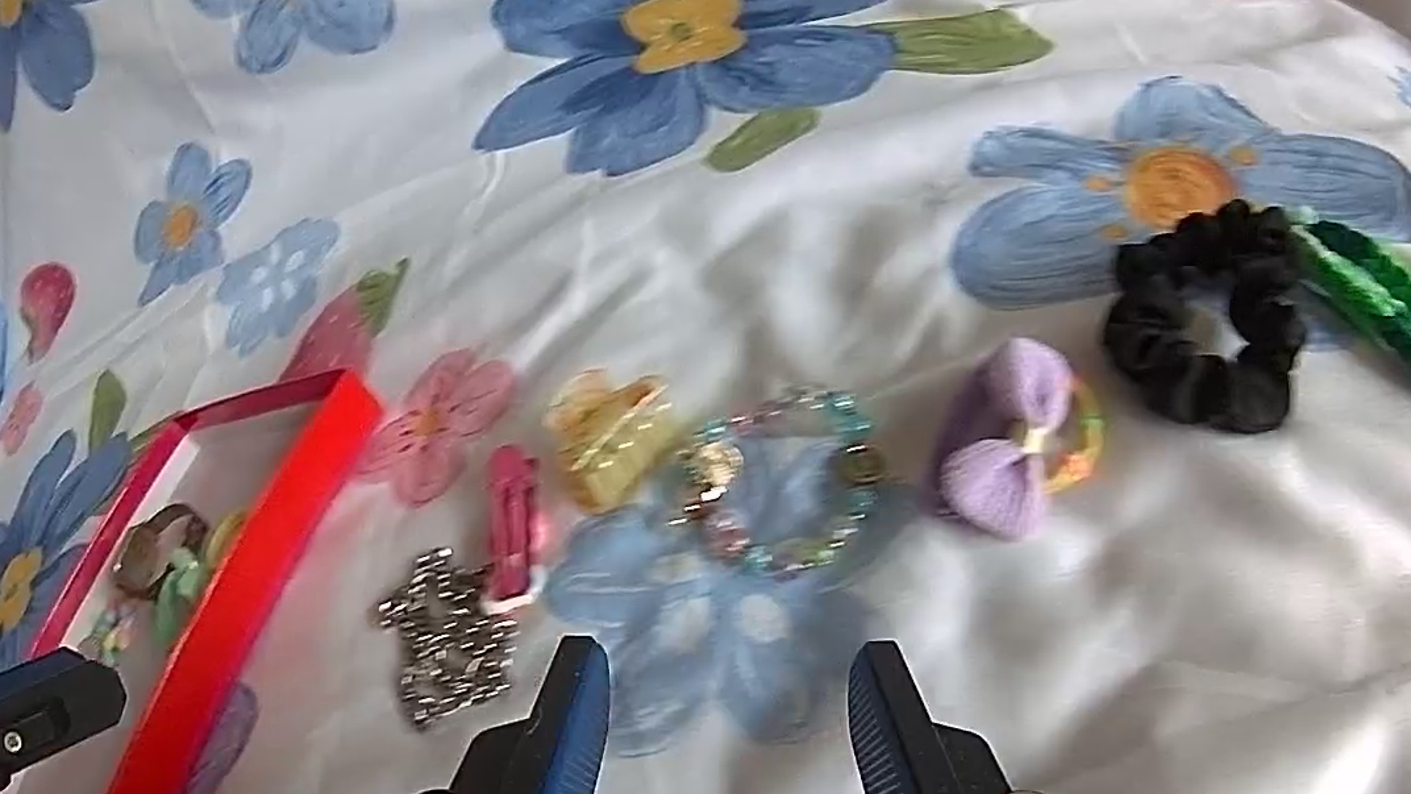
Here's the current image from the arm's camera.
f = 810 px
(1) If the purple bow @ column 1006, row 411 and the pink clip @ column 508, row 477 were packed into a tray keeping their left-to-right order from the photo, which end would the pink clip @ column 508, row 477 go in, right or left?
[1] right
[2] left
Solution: [2]
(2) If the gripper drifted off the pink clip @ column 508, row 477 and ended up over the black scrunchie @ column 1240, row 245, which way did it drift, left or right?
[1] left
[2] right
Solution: [2]
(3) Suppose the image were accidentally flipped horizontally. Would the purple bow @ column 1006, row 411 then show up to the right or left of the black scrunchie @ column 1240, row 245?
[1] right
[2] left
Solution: [1]
